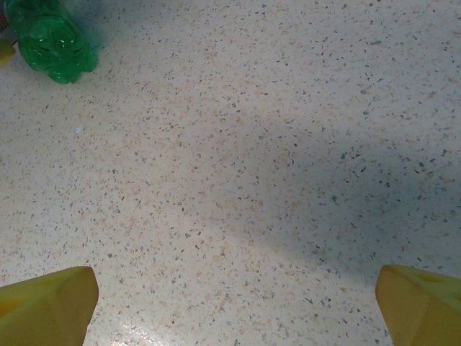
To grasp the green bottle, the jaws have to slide left.
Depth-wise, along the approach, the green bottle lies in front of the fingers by 23.0 cm.
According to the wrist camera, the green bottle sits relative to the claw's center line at 6.3 cm up.
